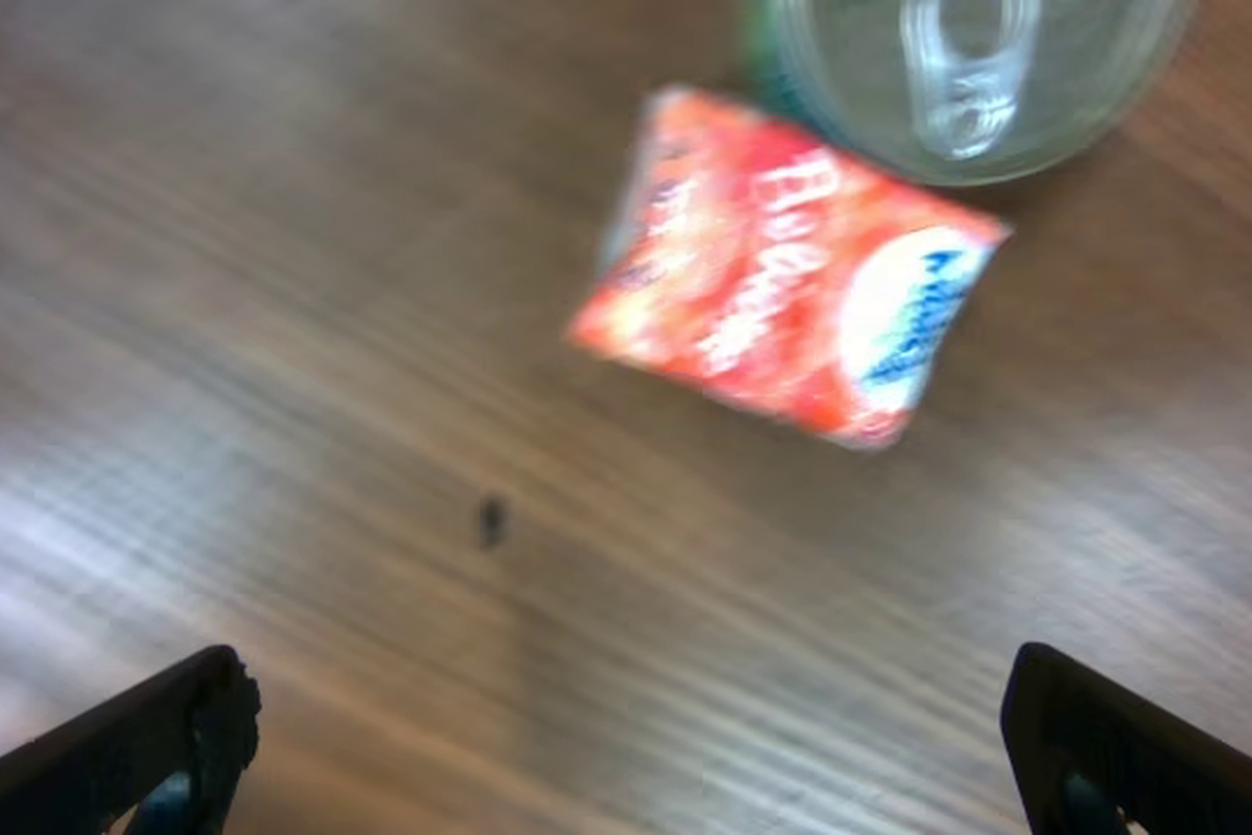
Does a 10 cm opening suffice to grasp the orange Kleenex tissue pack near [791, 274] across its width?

yes

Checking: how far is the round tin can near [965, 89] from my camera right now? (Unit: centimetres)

13.6 cm

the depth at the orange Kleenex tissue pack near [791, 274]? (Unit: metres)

0.138 m

